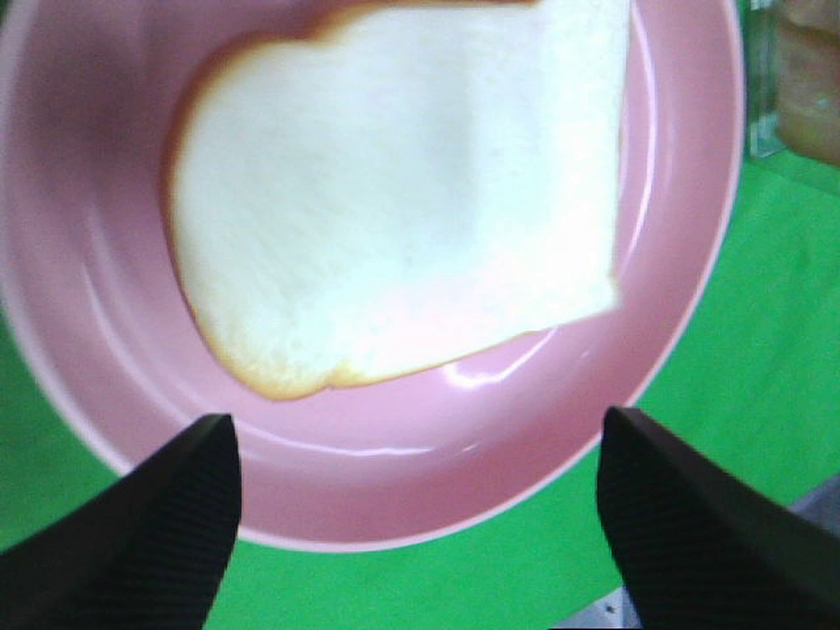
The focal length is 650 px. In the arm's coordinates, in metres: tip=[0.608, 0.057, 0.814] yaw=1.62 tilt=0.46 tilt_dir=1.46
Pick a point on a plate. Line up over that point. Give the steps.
Plate: pixel (407, 460)
Spot straight below the gripper: (321, 330)
Gap right in the picture ≈ 0.031 m
Gap up in the picture ≈ -0.062 m
Picture right, in the arm's axes = (cos(yaw), sin(yaw)) = (cos(1.62), sin(1.62)) = (-0.049, 0.999)
Picture up, in the arm's axes = (-sin(yaw), cos(yaw)) = (-0.999, -0.049)
Move = gap right * picture right + gap up * picture up = 0.031 * (-0.049, 0.999) + (-0.062) * (-0.999, -0.049) = (0.060, 0.034) m
Goal = tip + move = (0.608, 0.057) + (0.060, 0.034) = (0.668, 0.091) m
Distance to move = sqrt(0.060^2 + 0.034^2) = 0.069 m
Lined up before the move (within 0.02 m)? 0.069 >= 0.02, so no
